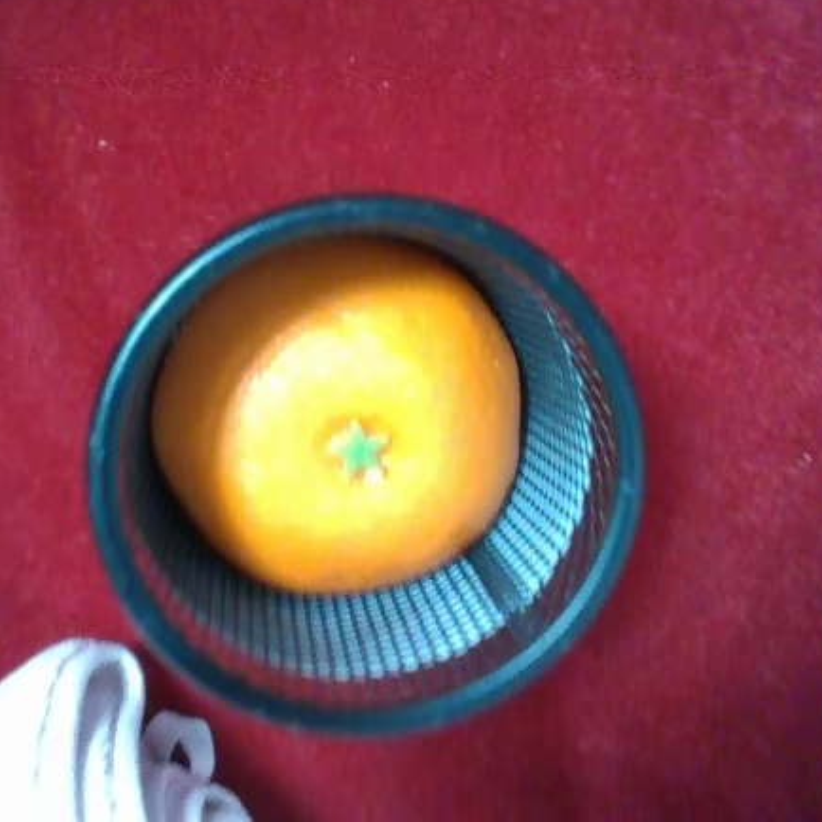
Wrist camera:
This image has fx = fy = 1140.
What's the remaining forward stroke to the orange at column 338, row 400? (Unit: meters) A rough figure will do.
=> 0.09 m
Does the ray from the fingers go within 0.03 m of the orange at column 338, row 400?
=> yep
